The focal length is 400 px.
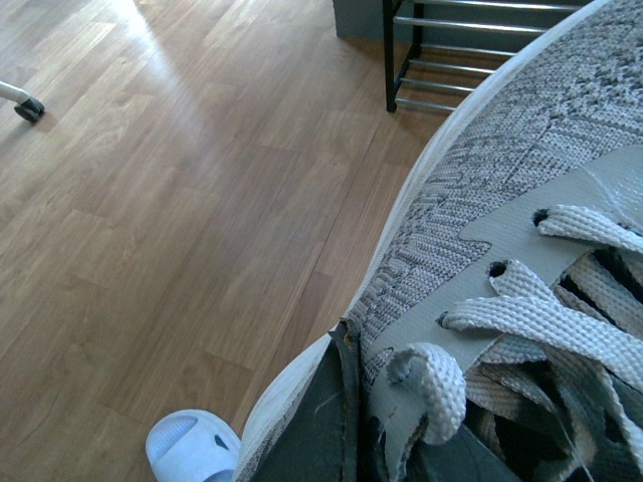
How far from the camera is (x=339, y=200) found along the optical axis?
2.352 feet

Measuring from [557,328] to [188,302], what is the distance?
2.127ft

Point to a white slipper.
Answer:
(192, 446)

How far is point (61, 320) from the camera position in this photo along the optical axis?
68.2 centimetres

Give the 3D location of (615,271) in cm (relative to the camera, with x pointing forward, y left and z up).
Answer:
(7.9, -5.9, -0.5)

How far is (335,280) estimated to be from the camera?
2.074 feet

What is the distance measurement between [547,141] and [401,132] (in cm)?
72.1

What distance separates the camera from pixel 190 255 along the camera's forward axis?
70.8 centimetres

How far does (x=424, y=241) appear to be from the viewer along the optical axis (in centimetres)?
9.2

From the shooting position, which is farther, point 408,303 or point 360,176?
point 360,176

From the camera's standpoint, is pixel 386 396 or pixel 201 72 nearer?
pixel 386 396

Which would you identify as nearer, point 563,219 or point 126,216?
point 563,219

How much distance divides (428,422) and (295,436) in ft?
0.068

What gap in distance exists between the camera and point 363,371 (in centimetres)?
7.7

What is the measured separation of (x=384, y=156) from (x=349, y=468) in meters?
0.732

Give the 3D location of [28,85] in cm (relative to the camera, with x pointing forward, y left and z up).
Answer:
(112.6, 83.0, 45.7)

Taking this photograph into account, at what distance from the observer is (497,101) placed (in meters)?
0.113

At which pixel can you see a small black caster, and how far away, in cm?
(29, 109), 101.7 cm

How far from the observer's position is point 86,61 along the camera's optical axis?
45.22 inches
